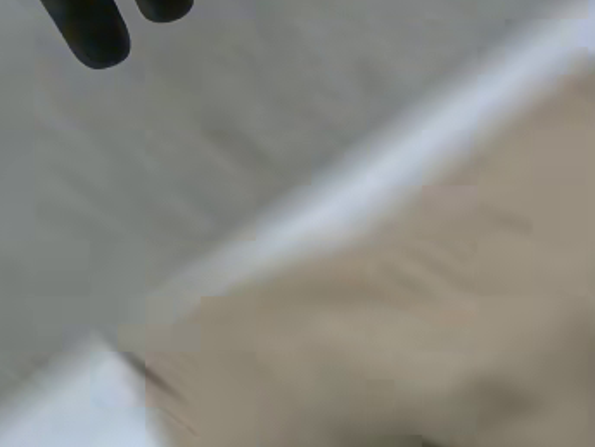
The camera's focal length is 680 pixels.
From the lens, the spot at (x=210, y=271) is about 69.5 centimetres away.
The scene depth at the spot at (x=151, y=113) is 65.7 centimetres.
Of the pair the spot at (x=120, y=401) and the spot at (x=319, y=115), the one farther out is the spot at (x=319, y=115).
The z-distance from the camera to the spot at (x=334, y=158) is 74.0 centimetres.
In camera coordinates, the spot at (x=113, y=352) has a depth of 66.3 centimetres.
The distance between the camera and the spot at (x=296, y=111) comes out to 71.6 centimetres.
